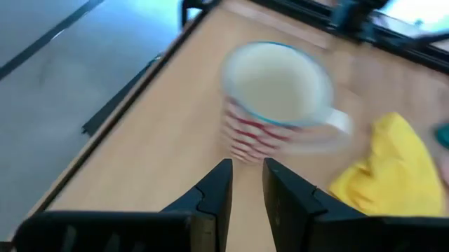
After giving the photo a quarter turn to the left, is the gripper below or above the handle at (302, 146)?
below
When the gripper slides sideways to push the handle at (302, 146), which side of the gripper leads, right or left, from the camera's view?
right
